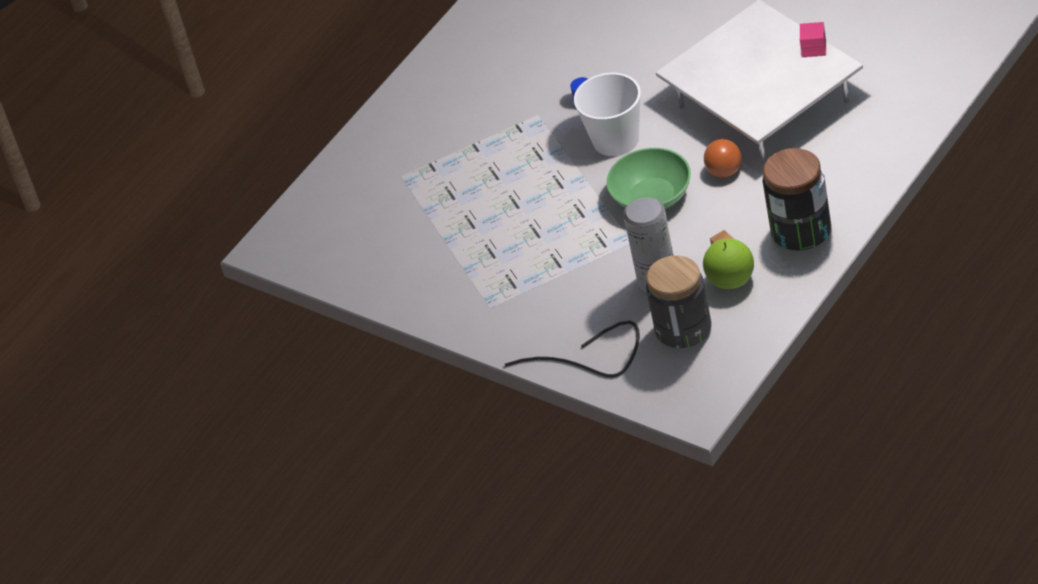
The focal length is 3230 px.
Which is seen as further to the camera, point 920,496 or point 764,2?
point 920,496

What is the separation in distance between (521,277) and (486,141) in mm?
273

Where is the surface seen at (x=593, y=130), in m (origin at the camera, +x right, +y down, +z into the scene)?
(0.100, -0.217, 4.334)

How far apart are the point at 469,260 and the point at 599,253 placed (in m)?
0.174

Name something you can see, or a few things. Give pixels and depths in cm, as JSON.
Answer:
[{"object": "cup", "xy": [610, 112], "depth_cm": 439.8}]

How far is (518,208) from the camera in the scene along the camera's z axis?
4.333 meters

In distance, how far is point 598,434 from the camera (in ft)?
17.057

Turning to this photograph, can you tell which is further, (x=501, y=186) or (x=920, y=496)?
(x=920, y=496)

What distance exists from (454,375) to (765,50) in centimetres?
116.7

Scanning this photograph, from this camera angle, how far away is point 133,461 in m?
5.330

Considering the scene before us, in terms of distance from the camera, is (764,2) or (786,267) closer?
(786,267)

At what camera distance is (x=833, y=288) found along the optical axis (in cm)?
413.6

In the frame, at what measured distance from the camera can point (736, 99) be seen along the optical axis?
4.309 metres

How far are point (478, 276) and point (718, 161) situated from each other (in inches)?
13.83

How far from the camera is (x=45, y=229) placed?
5.756 meters

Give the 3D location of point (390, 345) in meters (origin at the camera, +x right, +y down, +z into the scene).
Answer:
(-0.215, 0.090, 5.414)

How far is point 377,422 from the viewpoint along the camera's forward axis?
5.298m

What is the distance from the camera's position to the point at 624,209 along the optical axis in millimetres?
4109
